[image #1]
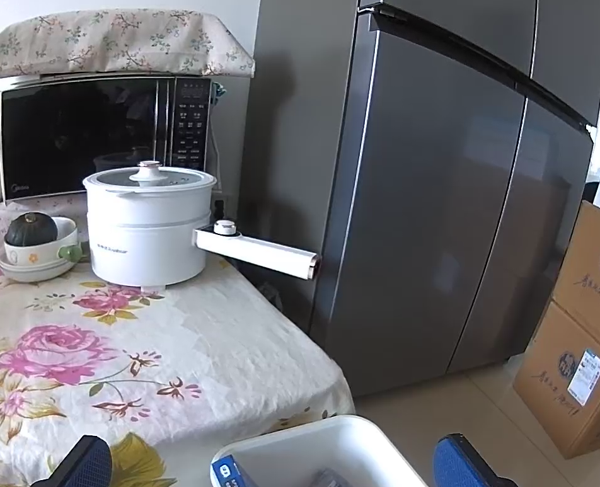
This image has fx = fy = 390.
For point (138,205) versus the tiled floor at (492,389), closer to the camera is point (138,205).
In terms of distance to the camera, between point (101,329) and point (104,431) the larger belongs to point (101,329).
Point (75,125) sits 671 mm from the camera.
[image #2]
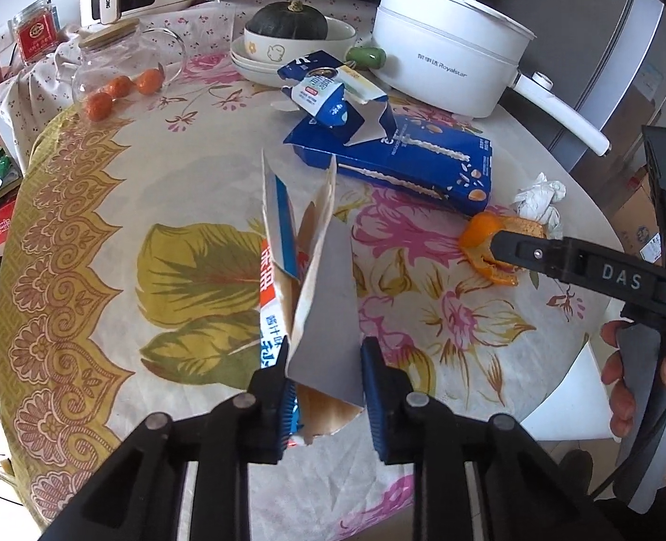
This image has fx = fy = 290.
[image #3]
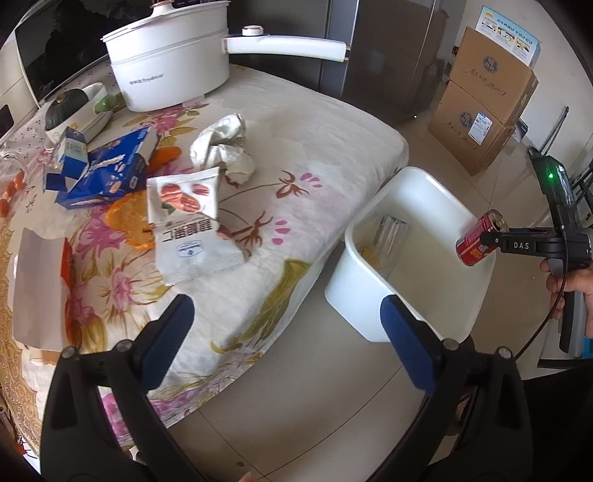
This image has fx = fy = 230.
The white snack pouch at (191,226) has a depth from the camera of 169 mm.
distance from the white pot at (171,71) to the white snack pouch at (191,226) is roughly 268 mm
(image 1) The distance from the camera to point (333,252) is 686 mm.
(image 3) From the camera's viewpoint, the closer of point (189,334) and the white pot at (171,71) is point (189,334).
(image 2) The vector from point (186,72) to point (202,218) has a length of 317 mm.
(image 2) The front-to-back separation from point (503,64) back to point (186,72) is 72 mm.
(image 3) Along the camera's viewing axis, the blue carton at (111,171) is 183 mm out.
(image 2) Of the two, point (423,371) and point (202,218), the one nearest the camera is point (423,371).
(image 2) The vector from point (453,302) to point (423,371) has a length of 59 mm.
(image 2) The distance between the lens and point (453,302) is 199 mm.
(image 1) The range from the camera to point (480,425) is 823 mm.
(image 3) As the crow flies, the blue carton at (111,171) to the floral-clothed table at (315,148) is 236 mm.
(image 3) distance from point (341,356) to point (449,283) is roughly 266 mm
